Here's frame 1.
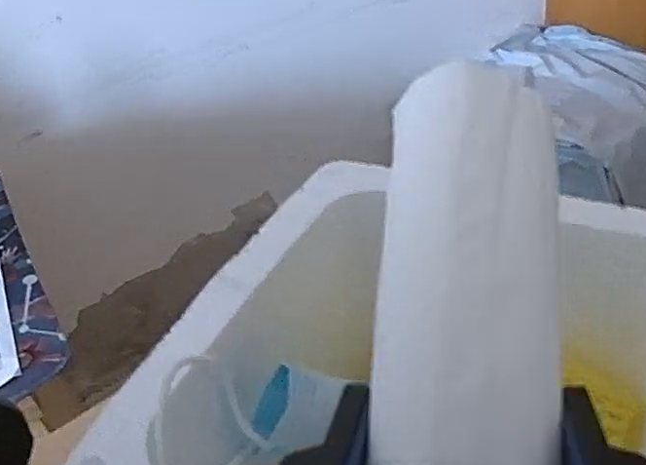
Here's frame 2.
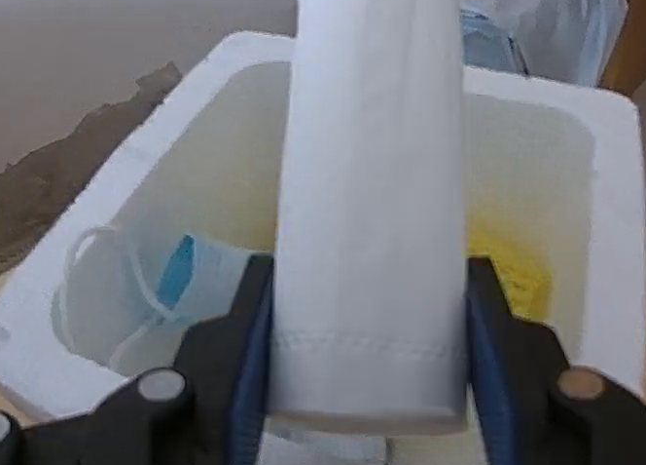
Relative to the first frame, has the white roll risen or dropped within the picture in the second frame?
risen
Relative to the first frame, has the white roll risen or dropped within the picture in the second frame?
risen
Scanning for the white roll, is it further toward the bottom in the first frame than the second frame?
yes
